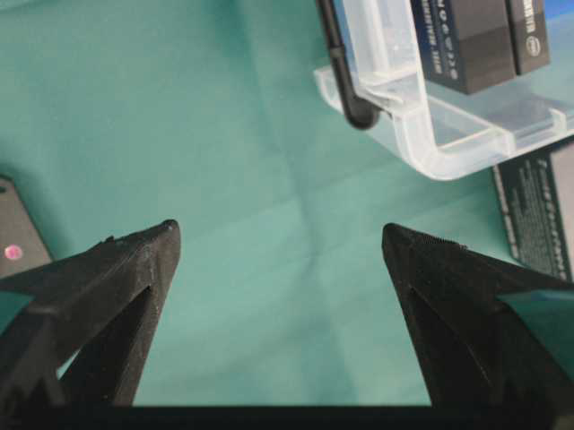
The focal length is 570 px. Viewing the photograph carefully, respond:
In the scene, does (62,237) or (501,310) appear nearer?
(501,310)

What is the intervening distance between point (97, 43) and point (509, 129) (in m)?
0.26

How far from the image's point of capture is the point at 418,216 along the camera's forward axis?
488 millimetres

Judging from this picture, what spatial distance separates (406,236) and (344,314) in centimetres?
37.4

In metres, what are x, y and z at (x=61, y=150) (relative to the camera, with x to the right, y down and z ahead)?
(-0.149, -0.041, 0.391)

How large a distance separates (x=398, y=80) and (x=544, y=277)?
0.17m

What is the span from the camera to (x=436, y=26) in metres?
0.33

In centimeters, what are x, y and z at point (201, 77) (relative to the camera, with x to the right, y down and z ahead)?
(-5.3, -9.3, 39.7)

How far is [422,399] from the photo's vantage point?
22.33 inches

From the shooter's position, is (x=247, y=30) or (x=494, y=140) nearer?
(x=494, y=140)

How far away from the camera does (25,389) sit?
0.293ft

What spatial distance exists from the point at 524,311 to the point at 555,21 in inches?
15.50

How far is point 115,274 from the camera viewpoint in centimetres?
11.8

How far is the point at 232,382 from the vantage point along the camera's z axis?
1.650ft

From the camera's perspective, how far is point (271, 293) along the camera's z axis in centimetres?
47.8

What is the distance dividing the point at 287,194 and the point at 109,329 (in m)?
0.32

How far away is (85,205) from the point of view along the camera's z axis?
41.0cm

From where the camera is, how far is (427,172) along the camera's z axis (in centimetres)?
28.2

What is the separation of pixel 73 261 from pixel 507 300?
0.09 meters

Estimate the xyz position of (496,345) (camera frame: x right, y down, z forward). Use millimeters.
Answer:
(36, 22, 94)

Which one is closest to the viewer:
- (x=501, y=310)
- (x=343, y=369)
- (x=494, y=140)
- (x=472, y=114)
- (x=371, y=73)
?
(x=501, y=310)

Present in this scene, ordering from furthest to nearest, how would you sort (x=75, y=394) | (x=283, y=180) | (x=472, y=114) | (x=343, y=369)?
1. (x=343, y=369)
2. (x=283, y=180)
3. (x=472, y=114)
4. (x=75, y=394)

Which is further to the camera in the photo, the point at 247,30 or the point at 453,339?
the point at 247,30
